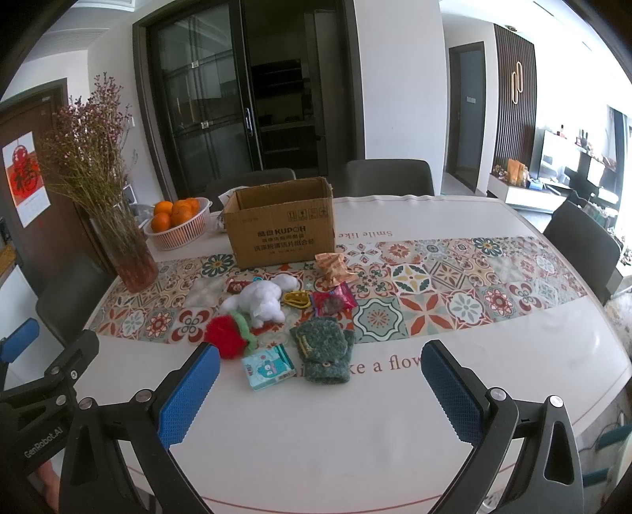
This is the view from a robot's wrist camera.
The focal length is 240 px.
the point at (x=453, y=121) further than 150 cm from cam yes
Could you tell me how far apart the point at (x=283, y=439) and the point at (x=453, y=121) really are? 435.9 cm
Check whether the distance from the camera to the point at (x=283, y=439) exceeds 50 cm. no
Of the point at (x=315, y=456) and the point at (x=457, y=282), which has the smaller depth? the point at (x=315, y=456)
How far from the camera would you say the point at (x=412, y=465) is? 22.4 cm
how far away is the point at (x=512, y=275) from the camera in this shot 46.2 cm
Camera-to-point at (x=258, y=428) range? 28.6 cm
